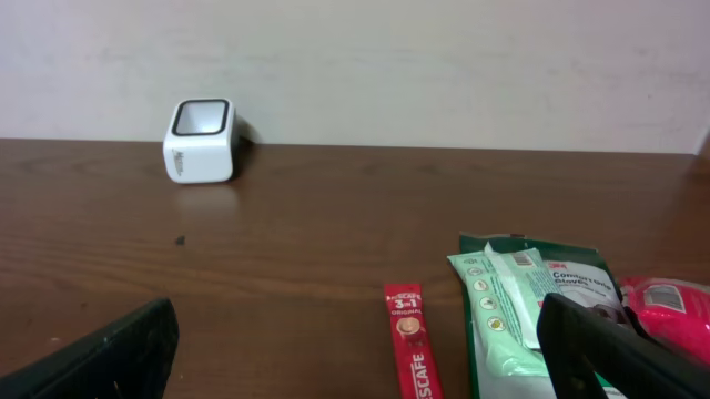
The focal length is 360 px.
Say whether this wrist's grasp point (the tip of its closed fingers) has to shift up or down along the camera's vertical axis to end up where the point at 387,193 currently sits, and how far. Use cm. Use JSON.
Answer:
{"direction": "up", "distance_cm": 4.1}

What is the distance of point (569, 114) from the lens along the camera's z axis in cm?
56.7

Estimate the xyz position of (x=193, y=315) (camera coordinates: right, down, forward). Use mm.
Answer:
(-134, 100, 304)

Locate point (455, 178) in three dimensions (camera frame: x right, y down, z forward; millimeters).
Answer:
(147, -27, 511)

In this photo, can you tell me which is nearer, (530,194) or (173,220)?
(173,220)

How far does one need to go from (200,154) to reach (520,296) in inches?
15.91

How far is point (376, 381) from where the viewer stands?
0.254 meters

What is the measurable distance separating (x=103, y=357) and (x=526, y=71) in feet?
1.977

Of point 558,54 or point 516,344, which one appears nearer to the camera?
point 516,344

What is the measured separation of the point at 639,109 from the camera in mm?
558

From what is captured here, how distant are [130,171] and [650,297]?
62.0 centimetres

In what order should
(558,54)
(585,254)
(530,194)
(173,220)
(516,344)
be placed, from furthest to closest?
(558,54)
(530,194)
(173,220)
(585,254)
(516,344)

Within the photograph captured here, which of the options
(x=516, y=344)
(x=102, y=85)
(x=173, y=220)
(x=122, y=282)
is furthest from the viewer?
(x=102, y=85)

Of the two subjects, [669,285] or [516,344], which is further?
[669,285]

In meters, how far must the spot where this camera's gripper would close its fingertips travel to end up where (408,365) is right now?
0.191

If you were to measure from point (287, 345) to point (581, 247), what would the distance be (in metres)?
0.320

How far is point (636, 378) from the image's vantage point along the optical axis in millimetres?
65

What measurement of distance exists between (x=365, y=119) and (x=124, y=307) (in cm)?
41.7

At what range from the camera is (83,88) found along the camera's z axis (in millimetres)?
582

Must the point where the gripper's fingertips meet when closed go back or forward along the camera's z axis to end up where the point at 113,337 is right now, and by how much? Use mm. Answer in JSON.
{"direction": "back", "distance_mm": 24}

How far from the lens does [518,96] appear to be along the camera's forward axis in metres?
0.557

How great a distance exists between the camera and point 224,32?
0.526m

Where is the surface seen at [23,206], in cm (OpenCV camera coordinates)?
(-41.0, 1.1, 44.6)

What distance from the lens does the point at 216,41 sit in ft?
1.750

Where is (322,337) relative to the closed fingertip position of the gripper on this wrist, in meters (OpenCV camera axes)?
(-0.023, 0.076, 0.191)

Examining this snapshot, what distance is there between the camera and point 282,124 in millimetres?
597
